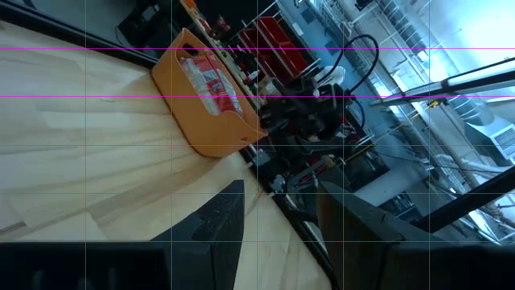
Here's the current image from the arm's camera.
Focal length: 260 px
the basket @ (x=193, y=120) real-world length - 266 mm
